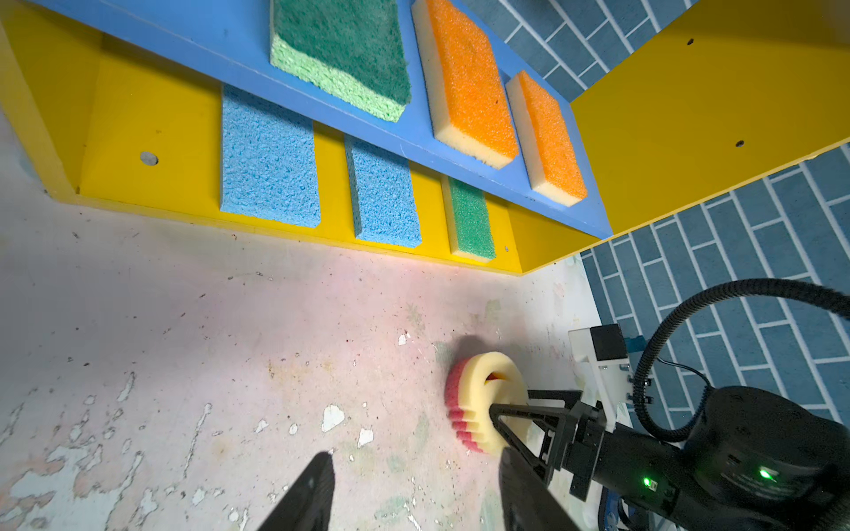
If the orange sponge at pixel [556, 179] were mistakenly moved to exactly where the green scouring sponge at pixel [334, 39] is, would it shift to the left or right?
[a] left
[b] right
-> [a] left
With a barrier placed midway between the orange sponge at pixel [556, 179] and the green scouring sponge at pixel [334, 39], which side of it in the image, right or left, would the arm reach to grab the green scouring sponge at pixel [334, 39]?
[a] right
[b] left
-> [b] left
